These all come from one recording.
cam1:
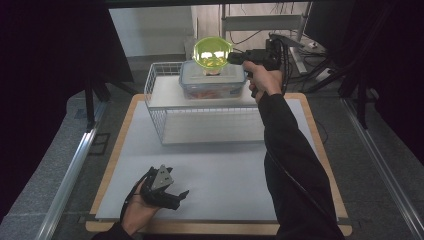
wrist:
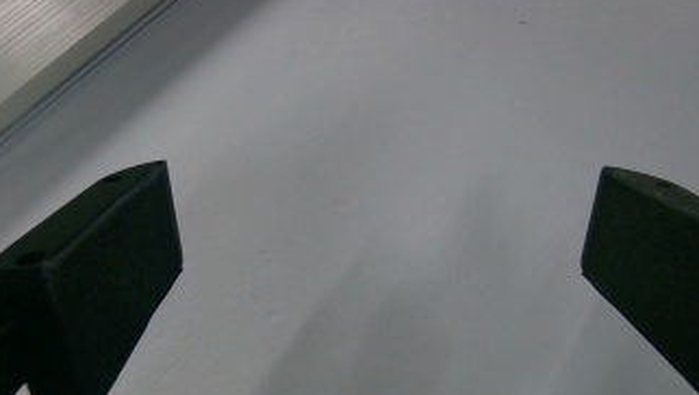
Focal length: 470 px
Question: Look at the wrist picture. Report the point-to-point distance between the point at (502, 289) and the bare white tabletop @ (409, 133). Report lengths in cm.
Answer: about 6.5 cm

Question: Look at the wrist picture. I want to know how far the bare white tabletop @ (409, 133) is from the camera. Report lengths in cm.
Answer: about 17.3 cm

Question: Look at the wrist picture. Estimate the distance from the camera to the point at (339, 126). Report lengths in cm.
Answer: about 17.9 cm

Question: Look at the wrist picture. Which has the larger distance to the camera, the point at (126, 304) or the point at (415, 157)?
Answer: the point at (415, 157)

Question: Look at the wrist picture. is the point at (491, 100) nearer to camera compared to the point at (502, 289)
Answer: no

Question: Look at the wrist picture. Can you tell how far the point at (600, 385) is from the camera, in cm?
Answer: about 12.5 cm

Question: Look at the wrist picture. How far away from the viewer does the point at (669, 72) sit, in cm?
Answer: about 17.3 cm

